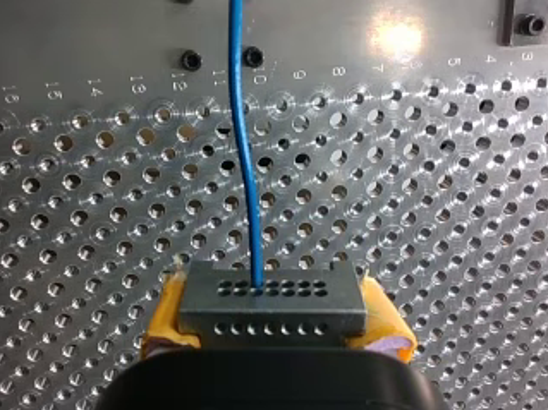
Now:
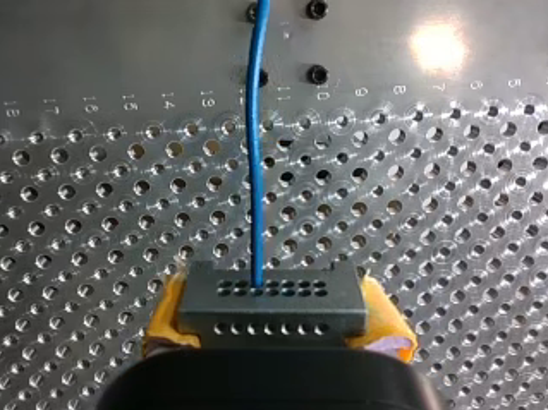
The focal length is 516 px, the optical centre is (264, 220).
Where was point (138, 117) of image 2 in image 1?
[63, 106]
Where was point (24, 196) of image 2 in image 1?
out of view
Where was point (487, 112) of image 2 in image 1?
[427, 92]
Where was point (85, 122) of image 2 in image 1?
[6, 114]
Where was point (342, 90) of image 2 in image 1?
[280, 73]
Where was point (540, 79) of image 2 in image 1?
[479, 57]
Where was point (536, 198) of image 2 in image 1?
[481, 178]
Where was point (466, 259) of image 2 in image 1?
[413, 243]
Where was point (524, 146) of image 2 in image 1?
[466, 126]
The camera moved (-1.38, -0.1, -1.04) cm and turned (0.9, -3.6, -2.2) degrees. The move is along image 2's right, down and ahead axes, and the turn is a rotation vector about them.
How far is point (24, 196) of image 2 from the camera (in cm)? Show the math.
Same point in image 1: out of view, so can't triangulate
Depth by eye ~ 28.3 cm
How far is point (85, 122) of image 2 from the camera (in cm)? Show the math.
Same point in image 1: (6, 114)
Lens distortion: small
Corrected for the turn = (6, 114) rotated by (-0.9, 3.6, 2.2) degrees = (50, 116)
Shift in x = 50 - 85 = -35 px
Pixels from centre = 50 - 264 = -214 px
Depth = (focal length * move right - pixels from centre * move ahead) / shift = (516 * (-1.38) - (-214) * (-1.04)) / (-35) = (-712.08 - 222.56) / (-35) = -934.64 / (-35) = 26.7 cm
